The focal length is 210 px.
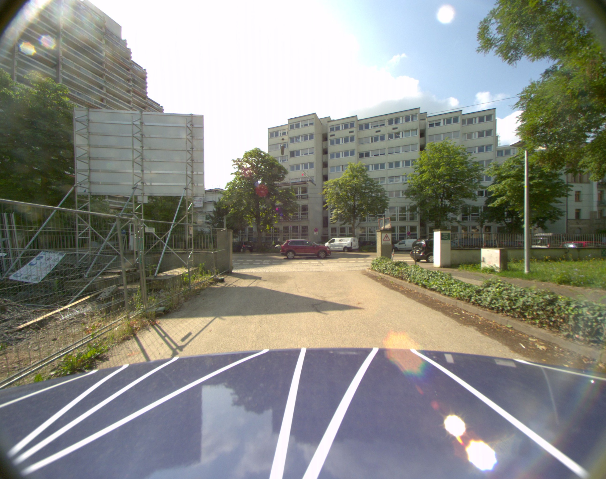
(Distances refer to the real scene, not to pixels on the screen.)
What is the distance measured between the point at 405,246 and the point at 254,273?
25.5 m

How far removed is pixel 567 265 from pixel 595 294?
6.81 m

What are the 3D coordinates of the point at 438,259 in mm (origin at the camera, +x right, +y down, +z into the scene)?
(8343, 1102, 13168)

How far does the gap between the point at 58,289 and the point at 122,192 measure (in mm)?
4247

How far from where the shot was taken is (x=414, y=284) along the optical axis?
5.91 meters

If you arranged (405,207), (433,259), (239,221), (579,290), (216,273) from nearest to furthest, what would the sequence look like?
1. (579,290)
2. (216,273)
3. (433,259)
4. (239,221)
5. (405,207)

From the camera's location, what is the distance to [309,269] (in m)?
12.7

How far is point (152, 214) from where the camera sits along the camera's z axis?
28.8 metres

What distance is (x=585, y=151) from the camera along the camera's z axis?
4.04 meters

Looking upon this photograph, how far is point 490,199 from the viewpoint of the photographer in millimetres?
38850

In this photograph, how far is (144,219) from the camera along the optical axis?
27.5 meters

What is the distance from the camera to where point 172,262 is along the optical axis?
9.19m

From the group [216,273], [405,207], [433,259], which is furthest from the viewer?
[405,207]

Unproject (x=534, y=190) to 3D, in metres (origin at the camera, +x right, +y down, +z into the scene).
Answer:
(16.12, -3.56, 14.90)

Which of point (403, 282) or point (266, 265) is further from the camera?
point (266, 265)

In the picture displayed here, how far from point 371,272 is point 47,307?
1171 centimetres

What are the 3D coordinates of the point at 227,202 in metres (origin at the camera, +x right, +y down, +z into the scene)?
(-9.05, -4.65, 25.22)

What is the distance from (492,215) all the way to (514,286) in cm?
3482

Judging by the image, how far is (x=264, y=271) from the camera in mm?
11649

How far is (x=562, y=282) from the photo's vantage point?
6478mm

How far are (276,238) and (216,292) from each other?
110 feet

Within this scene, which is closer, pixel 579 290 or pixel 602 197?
pixel 579 290

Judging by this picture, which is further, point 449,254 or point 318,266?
point 318,266
